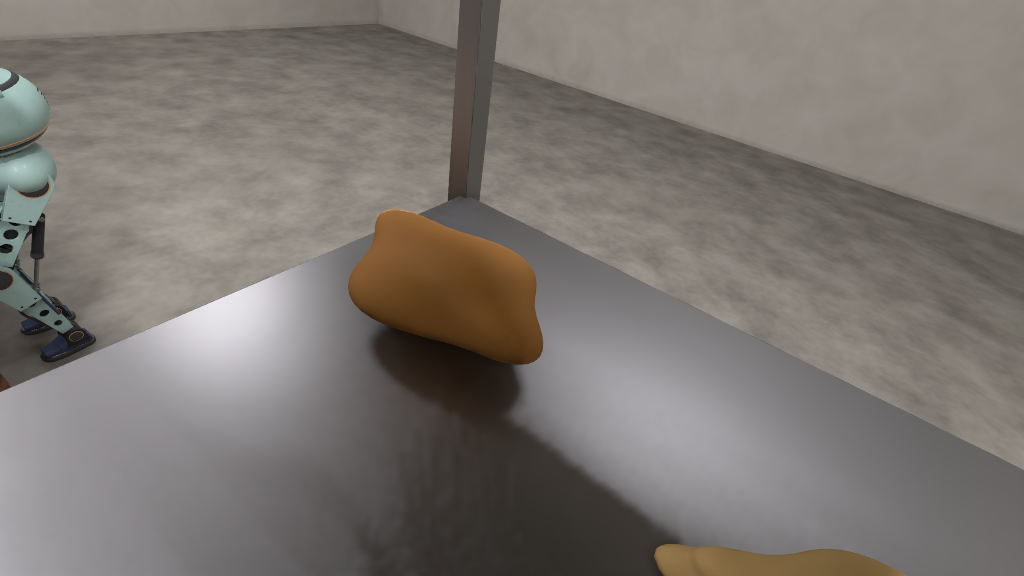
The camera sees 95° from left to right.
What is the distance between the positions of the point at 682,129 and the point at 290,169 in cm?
399.1

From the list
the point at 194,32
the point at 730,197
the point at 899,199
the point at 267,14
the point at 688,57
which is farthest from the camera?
the point at 267,14

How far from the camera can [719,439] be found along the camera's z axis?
1.123 feet

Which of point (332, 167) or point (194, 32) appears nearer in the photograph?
point (332, 167)

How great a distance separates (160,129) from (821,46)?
18.143 feet

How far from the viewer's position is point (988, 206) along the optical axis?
411.1 centimetres

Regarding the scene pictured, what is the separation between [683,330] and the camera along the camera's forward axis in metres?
0.437

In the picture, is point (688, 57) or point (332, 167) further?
point (688, 57)

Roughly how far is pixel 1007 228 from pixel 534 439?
574.0cm

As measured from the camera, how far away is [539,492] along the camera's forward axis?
29.1 centimetres

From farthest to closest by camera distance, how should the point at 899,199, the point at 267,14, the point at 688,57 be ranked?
the point at 267,14 → the point at 688,57 → the point at 899,199

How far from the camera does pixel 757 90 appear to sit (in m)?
4.773

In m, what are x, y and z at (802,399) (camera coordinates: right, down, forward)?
(0.237, 0.091, 0.387)

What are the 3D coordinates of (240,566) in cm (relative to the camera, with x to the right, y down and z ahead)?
(-13.6, 14.0, 23.7)

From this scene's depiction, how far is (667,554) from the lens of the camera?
0.774 ft

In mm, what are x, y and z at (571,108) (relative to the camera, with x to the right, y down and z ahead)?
(654, -1972, 5196)

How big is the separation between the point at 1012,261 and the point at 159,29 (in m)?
8.360

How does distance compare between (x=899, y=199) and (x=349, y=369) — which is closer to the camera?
(x=349, y=369)

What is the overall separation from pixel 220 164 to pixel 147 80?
1.895 metres

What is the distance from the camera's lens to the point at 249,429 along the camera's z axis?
0.976 feet

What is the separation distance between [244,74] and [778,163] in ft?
17.364

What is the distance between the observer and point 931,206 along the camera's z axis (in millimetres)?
4306

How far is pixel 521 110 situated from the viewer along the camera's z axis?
4889mm
